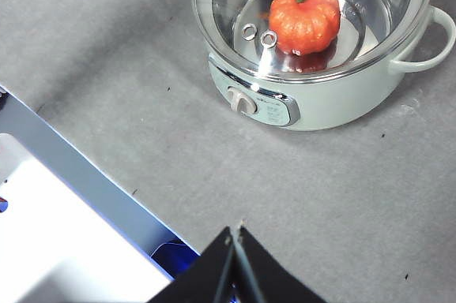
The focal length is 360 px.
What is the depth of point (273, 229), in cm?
43.1
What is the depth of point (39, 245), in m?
0.475
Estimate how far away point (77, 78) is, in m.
0.558
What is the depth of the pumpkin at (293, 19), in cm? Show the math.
Physical size ≈ 7.9 cm
Edge pixels: (268, 19), (339, 19)
Size in the image = 339 − 268 = 71 px
Depth = focal length × physical size / size in the image = 360 × 7.9 / 71 = 40.1 cm
